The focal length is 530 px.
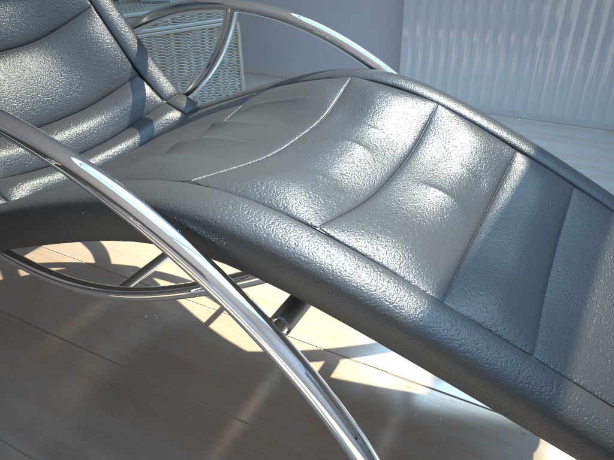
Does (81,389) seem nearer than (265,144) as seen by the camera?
No

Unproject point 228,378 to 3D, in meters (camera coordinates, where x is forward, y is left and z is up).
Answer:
(1.15, 0.17, -0.32)

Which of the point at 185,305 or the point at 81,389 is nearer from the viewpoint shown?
the point at 81,389

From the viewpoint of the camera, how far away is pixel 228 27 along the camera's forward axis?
4.43ft

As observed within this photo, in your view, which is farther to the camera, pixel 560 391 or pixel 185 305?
pixel 185 305

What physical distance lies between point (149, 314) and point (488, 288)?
2.97 feet

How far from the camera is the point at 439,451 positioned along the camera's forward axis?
99 cm

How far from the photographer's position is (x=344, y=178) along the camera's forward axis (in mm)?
837

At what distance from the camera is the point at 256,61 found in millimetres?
3080

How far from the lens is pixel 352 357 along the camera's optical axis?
119 centimetres

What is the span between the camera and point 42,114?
123 cm

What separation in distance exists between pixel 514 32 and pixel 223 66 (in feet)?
4.16

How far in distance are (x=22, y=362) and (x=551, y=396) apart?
3.64 ft

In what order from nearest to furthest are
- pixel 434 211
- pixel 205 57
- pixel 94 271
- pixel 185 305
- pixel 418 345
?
1. pixel 418 345
2. pixel 434 211
3. pixel 185 305
4. pixel 94 271
5. pixel 205 57

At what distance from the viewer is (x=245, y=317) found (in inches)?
25.2

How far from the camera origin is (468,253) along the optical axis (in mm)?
802

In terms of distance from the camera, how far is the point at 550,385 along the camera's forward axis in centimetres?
62

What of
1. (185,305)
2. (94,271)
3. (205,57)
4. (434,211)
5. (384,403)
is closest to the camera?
(434,211)

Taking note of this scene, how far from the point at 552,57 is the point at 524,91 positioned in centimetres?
18

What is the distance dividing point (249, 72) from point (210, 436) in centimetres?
250

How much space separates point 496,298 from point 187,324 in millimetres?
821

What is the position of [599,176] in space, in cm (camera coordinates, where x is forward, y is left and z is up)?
(191, -105, 19)

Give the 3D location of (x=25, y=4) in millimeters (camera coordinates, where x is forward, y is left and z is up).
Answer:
(1285, 680, 546)
